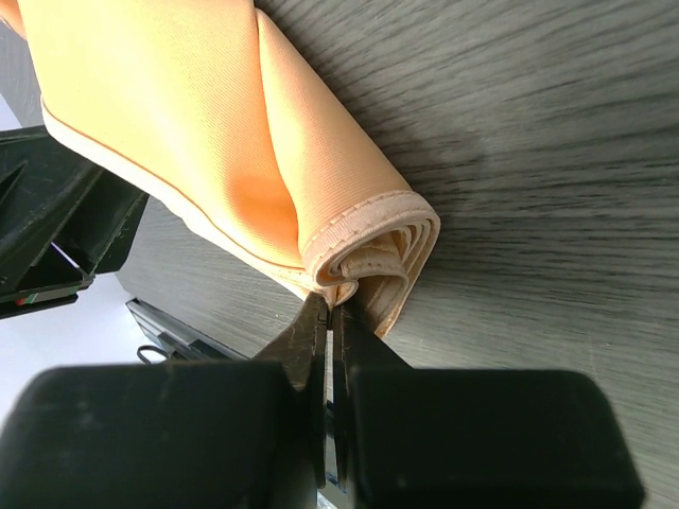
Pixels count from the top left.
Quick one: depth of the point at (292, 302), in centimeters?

21.1 centimetres

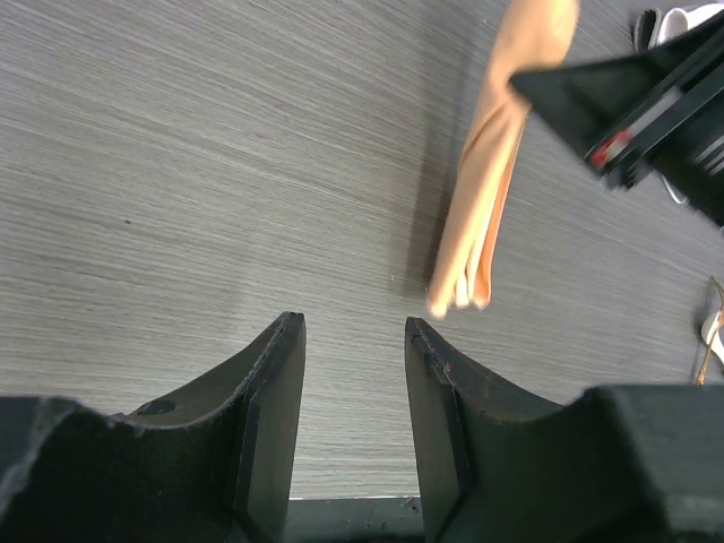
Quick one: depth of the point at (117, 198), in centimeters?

26.4 centimetres

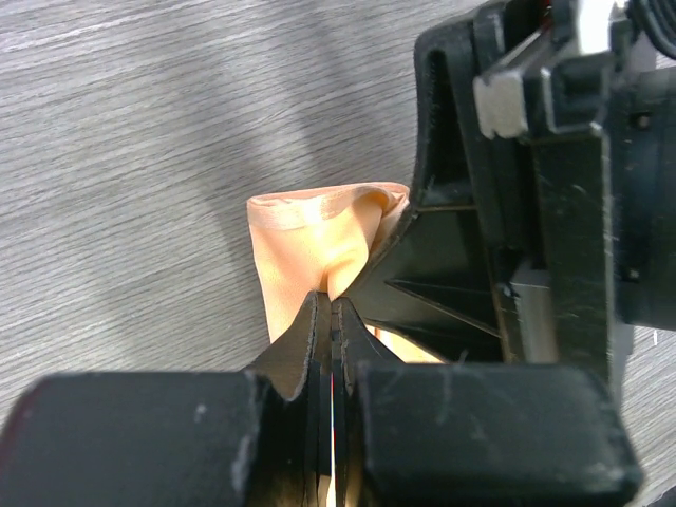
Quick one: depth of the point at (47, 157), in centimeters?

15.5 centimetres

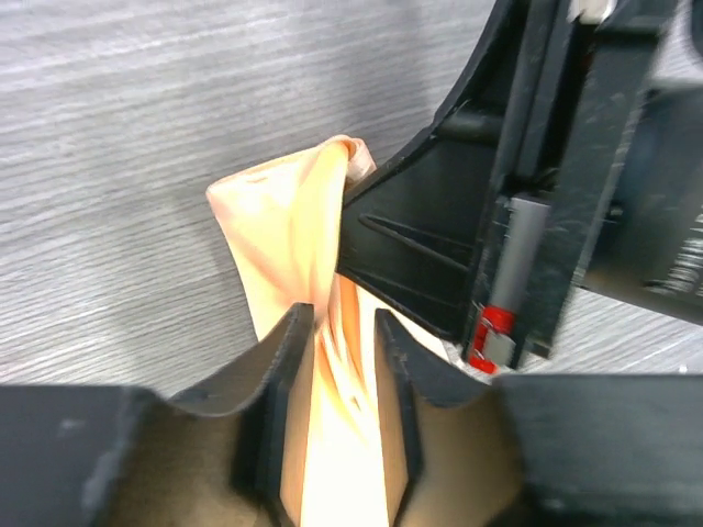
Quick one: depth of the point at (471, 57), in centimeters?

10.7 centimetres

